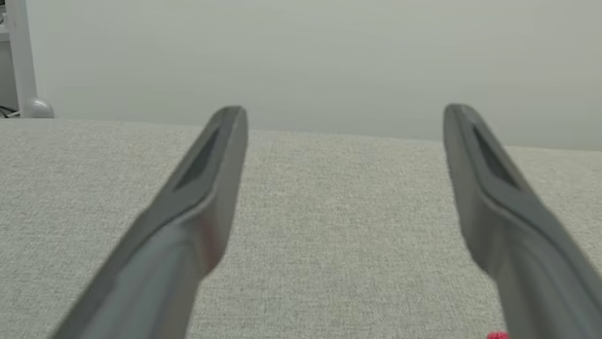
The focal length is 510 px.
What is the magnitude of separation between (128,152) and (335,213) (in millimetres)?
193

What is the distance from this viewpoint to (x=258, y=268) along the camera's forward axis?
337 mm

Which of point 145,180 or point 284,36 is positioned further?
point 284,36

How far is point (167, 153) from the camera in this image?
1.482ft

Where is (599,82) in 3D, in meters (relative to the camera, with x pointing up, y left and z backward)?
(0.126, -0.440, -0.704)

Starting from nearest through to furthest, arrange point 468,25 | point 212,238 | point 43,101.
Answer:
point 212,238 → point 468,25 → point 43,101

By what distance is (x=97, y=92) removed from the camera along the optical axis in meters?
0.761

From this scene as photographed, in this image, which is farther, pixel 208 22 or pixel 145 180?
pixel 208 22

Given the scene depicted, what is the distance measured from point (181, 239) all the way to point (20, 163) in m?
0.406

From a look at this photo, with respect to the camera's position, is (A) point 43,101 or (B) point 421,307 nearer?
(B) point 421,307

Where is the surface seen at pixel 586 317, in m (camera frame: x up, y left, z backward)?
(-0.018, -0.036, -0.064)

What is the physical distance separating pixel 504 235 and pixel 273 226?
300 mm

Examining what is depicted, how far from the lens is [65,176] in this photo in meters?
0.412

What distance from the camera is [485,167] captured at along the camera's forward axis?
8.7 cm

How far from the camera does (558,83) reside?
2.327 ft

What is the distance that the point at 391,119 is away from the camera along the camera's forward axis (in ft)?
2.482

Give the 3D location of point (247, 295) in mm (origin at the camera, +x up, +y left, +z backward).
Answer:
(-74, 32, -318)

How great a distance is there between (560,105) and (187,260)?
0.774 m

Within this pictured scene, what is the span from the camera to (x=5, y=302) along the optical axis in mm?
303

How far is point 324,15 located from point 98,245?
1.477 feet

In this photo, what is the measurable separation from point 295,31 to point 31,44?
1.273 ft

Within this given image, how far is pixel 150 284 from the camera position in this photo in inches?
2.85

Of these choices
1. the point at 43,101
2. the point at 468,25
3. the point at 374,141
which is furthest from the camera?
the point at 43,101
